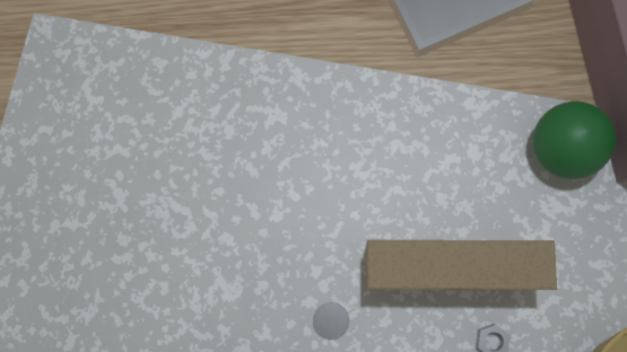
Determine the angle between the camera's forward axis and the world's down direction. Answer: 12 degrees
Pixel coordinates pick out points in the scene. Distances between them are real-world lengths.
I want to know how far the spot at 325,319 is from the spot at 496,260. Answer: 10 cm
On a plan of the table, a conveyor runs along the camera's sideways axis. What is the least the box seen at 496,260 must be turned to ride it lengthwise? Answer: 1 degree
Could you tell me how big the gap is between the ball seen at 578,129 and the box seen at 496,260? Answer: 4 cm
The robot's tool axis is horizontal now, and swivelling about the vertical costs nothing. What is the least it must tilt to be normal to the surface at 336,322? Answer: 90 degrees
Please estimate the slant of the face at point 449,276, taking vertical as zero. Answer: 90 degrees
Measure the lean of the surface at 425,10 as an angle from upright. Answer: 90 degrees
